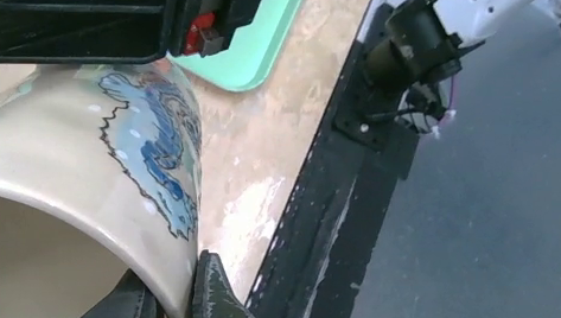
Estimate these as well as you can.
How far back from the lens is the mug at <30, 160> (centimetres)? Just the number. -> 9.8
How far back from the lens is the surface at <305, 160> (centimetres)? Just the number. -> 59.5
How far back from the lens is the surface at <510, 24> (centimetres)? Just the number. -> 78.8
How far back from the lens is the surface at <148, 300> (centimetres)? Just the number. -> 9.8
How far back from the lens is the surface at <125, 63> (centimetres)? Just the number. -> 15.7
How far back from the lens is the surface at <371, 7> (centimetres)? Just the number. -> 69.5
